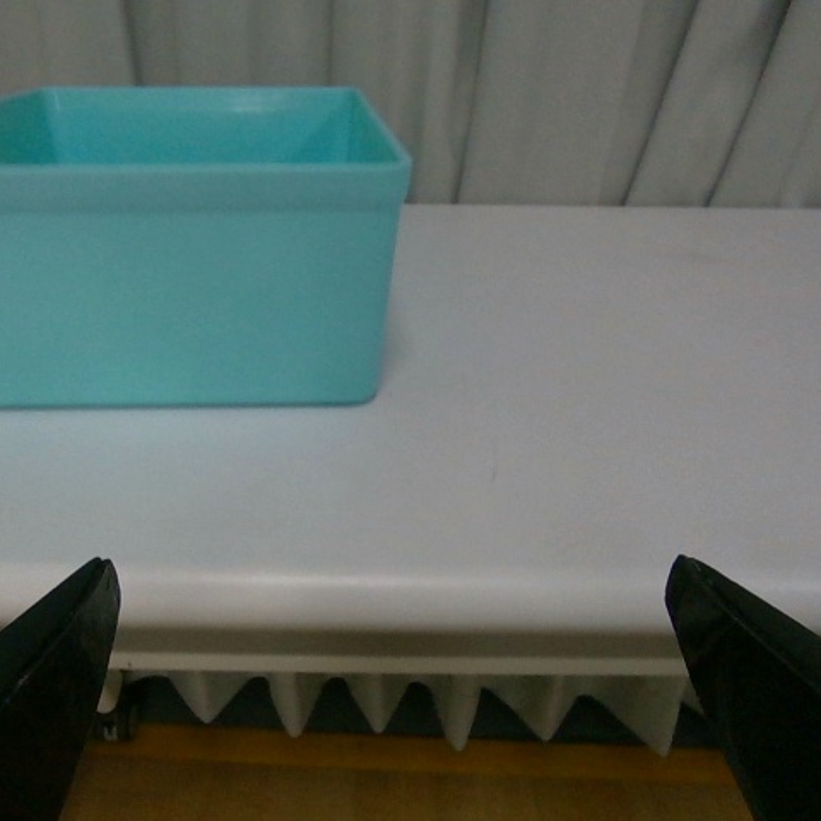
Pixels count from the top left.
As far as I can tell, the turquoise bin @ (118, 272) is 11 inches from the camera.
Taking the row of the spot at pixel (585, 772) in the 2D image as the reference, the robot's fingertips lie above it.
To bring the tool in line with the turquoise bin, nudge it left.
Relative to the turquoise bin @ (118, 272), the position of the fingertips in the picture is lower.
